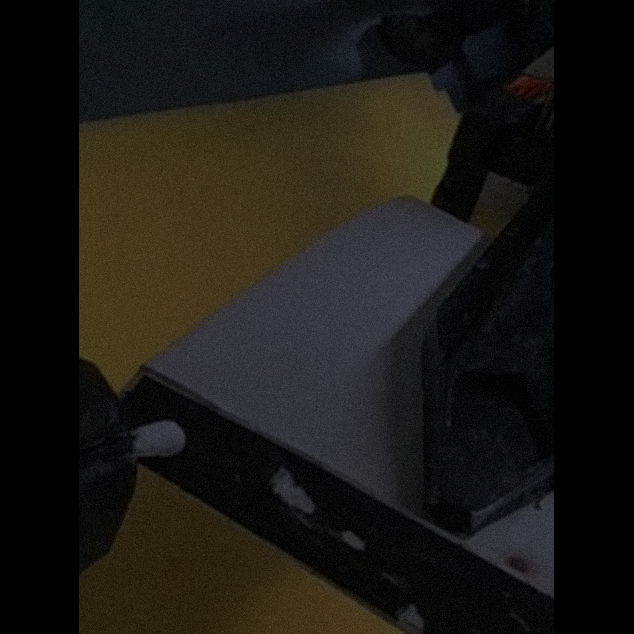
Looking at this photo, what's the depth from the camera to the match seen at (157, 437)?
9.9 centimetres
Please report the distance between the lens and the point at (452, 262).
13.4 centimetres
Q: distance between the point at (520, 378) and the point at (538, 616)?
2.7 centimetres
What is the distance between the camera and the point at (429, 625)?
9.6 centimetres
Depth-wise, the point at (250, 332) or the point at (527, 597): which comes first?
the point at (527, 597)
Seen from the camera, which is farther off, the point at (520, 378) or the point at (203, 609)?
the point at (203, 609)
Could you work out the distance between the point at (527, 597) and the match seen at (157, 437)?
4.2 centimetres
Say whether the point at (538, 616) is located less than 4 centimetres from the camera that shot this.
no
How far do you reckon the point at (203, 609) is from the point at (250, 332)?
11.5 centimetres
